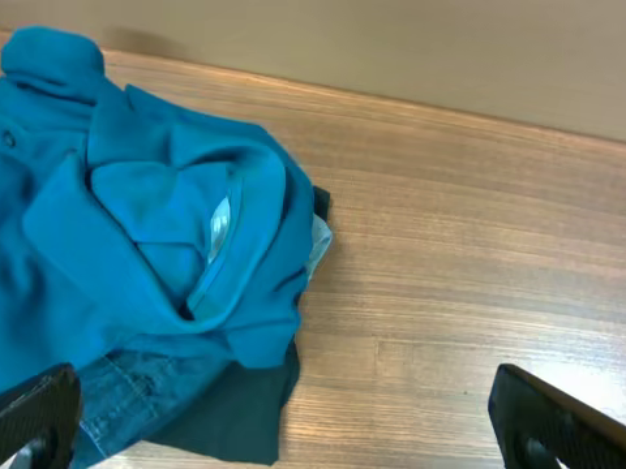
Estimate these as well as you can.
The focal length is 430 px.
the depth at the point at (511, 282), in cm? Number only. 48.1
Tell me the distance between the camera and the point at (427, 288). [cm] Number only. 46.1
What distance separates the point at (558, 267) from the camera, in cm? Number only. 49.7
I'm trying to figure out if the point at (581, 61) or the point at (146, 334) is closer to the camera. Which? point at (146, 334)
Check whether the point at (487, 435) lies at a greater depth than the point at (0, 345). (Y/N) Y.
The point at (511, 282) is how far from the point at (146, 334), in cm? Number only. 38.7
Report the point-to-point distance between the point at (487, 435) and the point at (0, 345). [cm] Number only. 43.4
